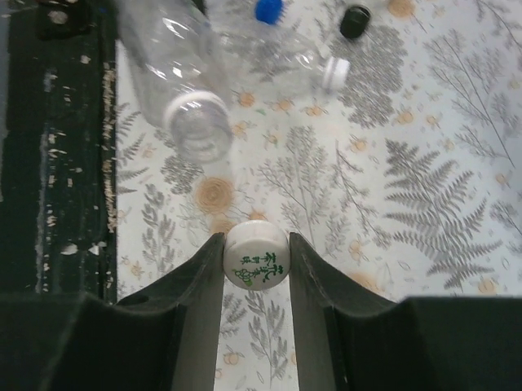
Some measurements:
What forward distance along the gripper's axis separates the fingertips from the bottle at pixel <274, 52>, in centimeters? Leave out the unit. 29.1
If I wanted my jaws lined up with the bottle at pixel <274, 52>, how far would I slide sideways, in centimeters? 1.5 to the right
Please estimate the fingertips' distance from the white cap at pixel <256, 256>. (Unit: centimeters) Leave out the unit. 1.7
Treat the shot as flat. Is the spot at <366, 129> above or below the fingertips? above
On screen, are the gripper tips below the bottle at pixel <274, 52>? yes
